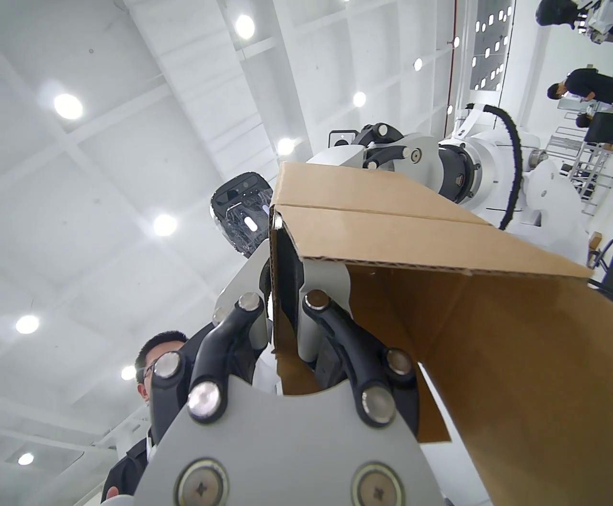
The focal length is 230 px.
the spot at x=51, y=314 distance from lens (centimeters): 448
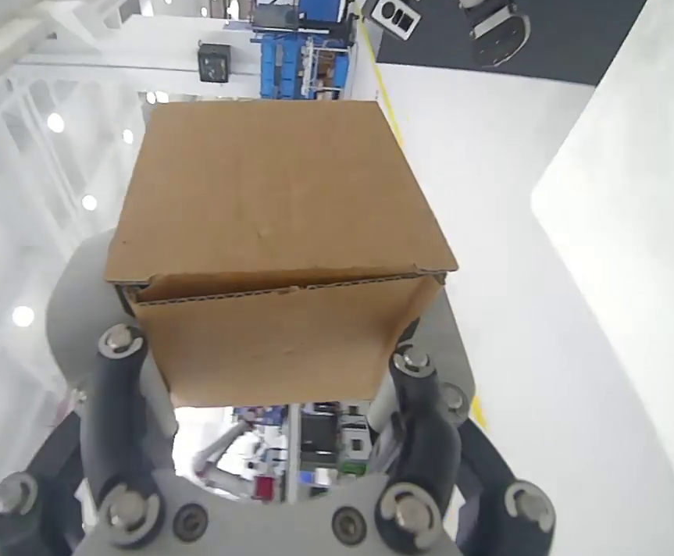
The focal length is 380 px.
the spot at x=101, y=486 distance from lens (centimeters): 6
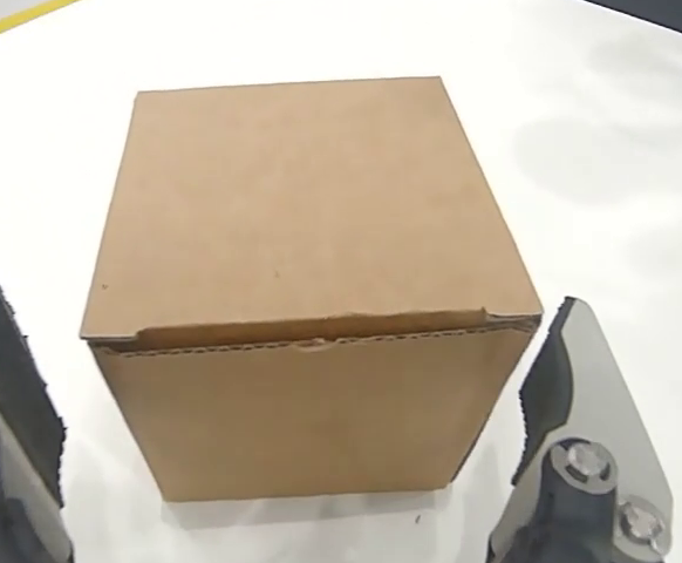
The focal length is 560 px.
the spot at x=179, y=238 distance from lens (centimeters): 11
